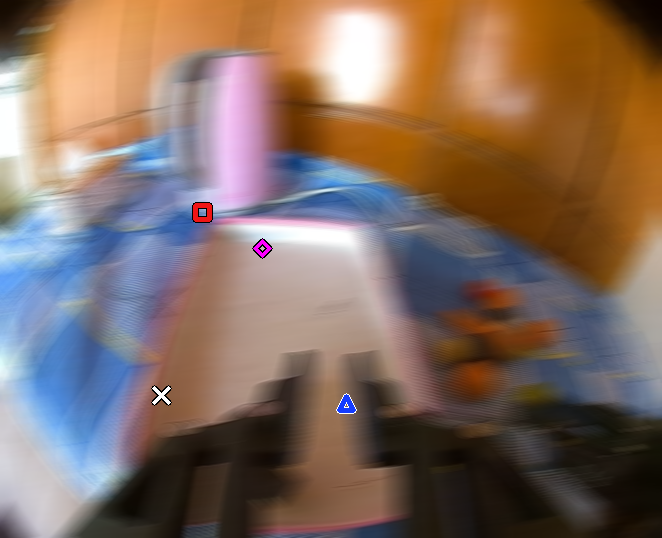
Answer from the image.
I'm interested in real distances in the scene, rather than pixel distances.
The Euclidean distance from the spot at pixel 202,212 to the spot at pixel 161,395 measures 27.0 centimeters.
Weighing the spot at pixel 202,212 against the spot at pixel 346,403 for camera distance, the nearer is the spot at pixel 346,403.
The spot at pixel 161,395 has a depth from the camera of 13.7 centimeters.
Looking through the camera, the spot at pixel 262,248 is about 29.6 centimeters away.
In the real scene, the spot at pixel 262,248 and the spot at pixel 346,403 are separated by 19.7 centimeters, point to point.
